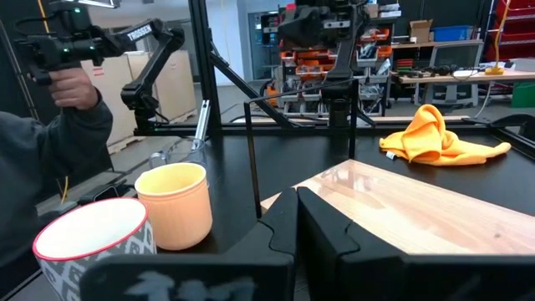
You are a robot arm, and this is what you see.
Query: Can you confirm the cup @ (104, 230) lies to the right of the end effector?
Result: no
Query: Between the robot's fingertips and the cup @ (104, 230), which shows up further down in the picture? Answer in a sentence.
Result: The cup @ (104, 230) is further down in the picture.
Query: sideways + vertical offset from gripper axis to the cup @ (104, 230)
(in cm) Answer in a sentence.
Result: It's 15.9 cm to the left and 9.6 cm down.
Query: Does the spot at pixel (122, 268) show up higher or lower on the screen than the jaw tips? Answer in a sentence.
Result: The spot at pixel (122, 268) is lower in the frame.
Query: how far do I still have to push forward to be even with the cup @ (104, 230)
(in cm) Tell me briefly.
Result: 10.6 cm along the approach axis.
